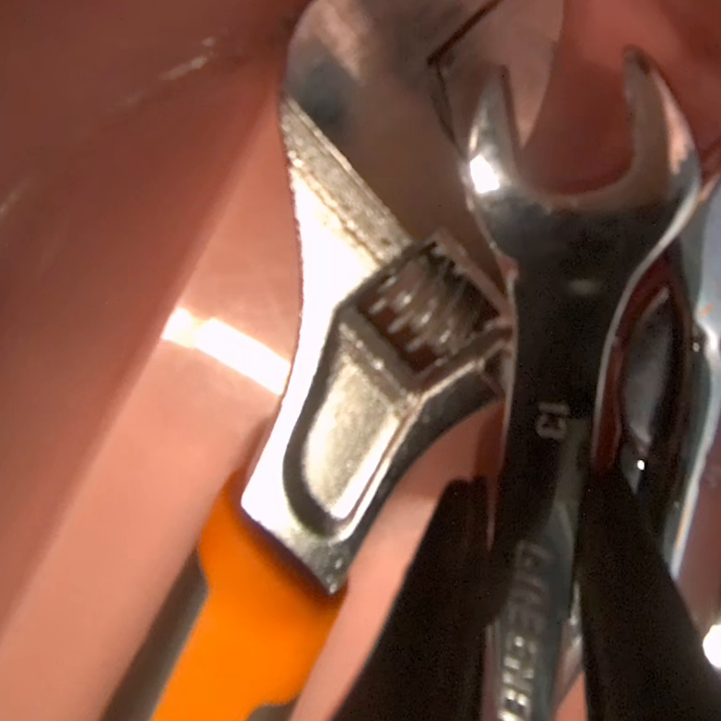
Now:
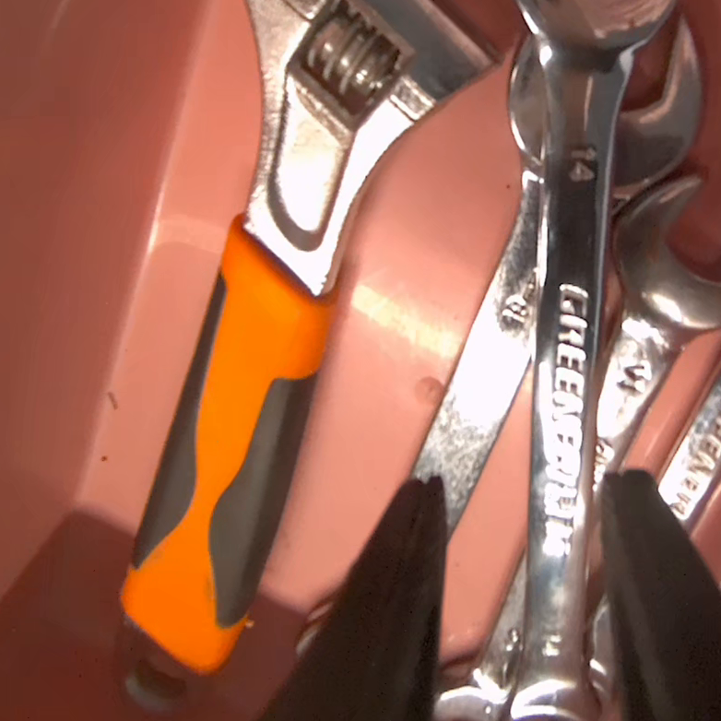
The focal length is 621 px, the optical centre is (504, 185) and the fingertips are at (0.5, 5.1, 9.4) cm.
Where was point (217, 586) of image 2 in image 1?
out of view
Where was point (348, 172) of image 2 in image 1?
[398, 446]
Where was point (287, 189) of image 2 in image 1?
[314, 460]
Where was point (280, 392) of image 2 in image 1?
out of view
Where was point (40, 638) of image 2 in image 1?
out of view
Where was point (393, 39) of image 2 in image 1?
[490, 294]
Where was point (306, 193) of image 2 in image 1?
[339, 467]
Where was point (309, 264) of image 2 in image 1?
[325, 554]
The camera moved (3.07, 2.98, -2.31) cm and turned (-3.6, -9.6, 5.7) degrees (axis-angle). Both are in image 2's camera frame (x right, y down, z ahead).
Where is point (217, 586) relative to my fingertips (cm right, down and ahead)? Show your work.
In image 1: out of view, so can't triangulate
Depth ~ 12.7 cm
Right of the camera ~ -5.9 cm
Down from the camera ~ 7.7 cm
Offset = (right, down, depth) - fingertips = (-5.9, 7.7, 12.7) - (0.5, 5.1, 9.4) = (-6.4, 2.6, 3.3) cm
Between the fingers? no
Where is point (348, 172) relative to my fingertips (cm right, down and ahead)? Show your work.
In image 1: (398, 446)
Lens distortion: small
With the camera's turn undone = (398, 446) rotated by (3.6, 9.6, -5.7) degrees = (528, 402)
Parallax in y = 402 - 172 = 230 px
Pixels from centre = 402 - 185 = 217 px
Depth = (focal length * move down - pixels from centre * move ahead) / parallax = (621 * 2.98 - 217 * (-2.31)) / 230 = (1850.58 - (-501.27)) / 230 = 2351.85 / 230 = 10.2 cm
Right of the camera = (x - centre x) * depth / focal length = (348 - 504) * 10.2 / 621 = -2.6 cm
Down from the camera = (y - centre y) * depth / focal length = (172 - 185) * 10.2 / 621 = -0.2 cm
Offset = (right, down, depth) - fingertips = (-2.6, -0.2, 10.2) - (0.5, 5.1, 9.4) = (-3.1, -5.3, 0.8) cm
Between the fingers? no
